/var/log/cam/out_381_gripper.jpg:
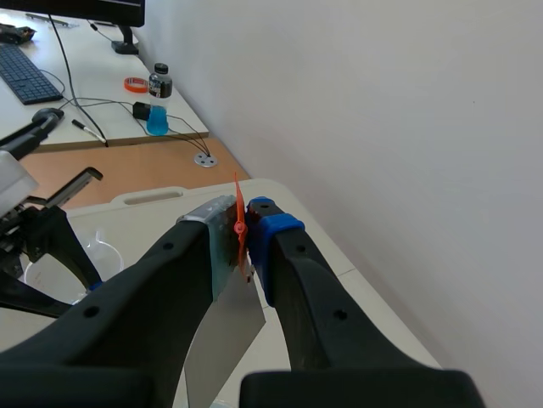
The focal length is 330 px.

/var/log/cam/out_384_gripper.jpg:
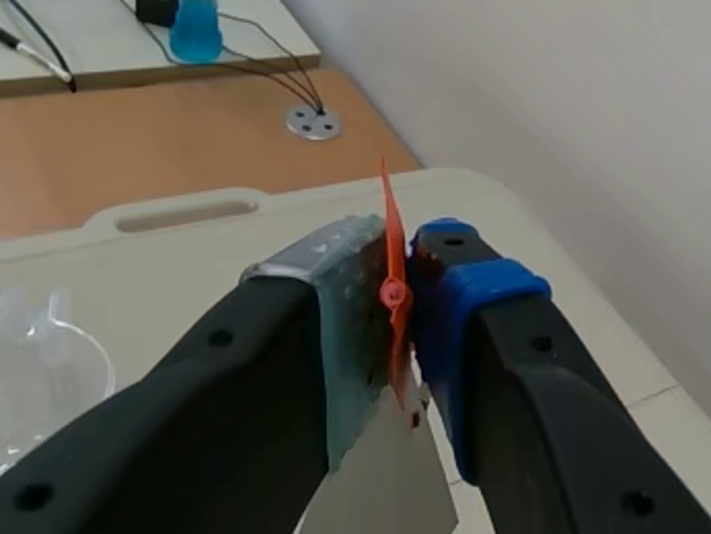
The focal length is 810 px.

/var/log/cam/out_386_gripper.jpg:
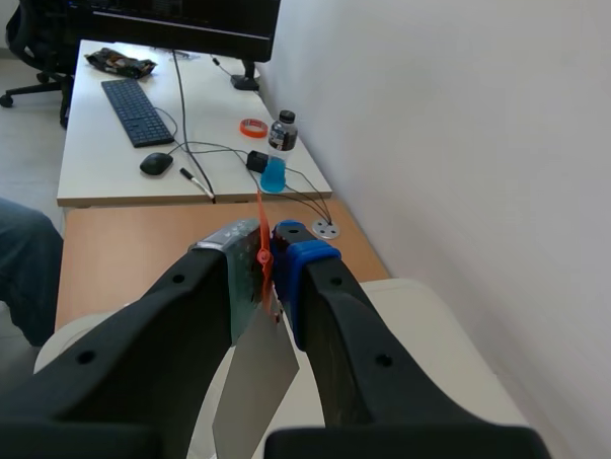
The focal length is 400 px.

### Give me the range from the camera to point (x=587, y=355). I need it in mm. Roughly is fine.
554 mm

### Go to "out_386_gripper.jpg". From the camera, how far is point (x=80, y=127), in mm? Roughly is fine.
1103 mm

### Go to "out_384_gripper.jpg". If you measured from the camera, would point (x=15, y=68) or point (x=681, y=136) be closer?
point (x=681, y=136)

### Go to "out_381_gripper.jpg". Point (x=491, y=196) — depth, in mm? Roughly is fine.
524 mm

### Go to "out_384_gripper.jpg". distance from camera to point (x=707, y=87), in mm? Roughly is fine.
646 mm

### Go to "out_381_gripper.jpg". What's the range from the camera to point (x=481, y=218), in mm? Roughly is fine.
543 mm

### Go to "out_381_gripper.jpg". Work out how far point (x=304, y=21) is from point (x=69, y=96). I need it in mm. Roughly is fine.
825 mm

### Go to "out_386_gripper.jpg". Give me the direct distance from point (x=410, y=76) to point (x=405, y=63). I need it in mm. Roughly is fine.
36 mm

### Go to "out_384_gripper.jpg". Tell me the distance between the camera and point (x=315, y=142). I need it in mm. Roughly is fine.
1045 mm

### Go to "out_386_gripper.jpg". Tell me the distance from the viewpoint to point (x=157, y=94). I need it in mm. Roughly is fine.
1337 mm

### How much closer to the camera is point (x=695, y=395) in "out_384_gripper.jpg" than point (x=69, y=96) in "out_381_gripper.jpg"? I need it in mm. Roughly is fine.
362 mm

